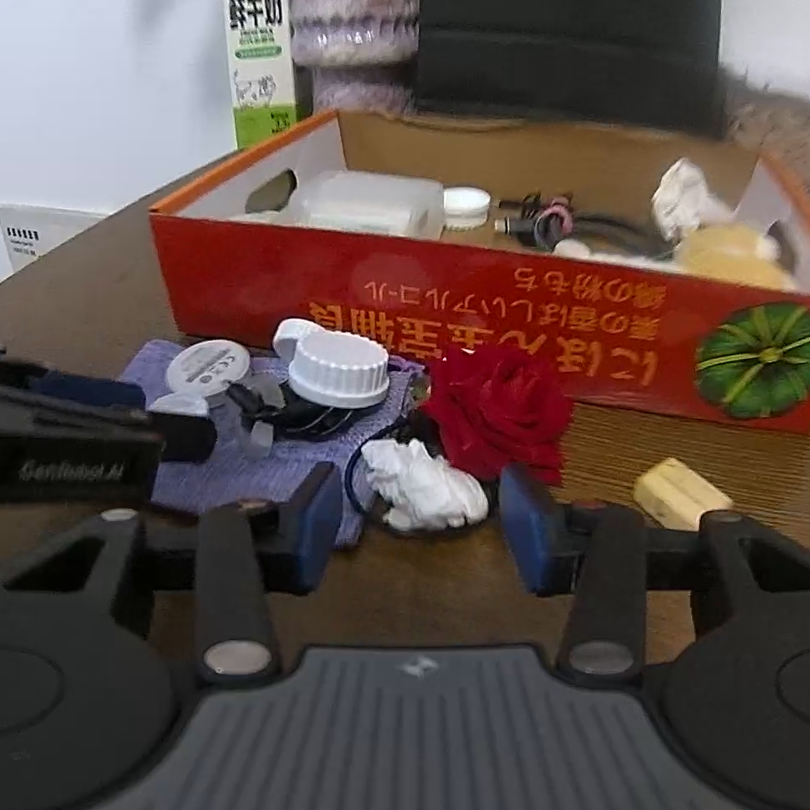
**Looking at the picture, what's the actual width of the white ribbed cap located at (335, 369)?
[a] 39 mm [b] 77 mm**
[a] 39 mm

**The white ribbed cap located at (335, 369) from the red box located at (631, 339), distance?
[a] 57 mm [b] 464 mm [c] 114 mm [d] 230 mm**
[c] 114 mm

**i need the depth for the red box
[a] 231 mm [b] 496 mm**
[a] 231 mm

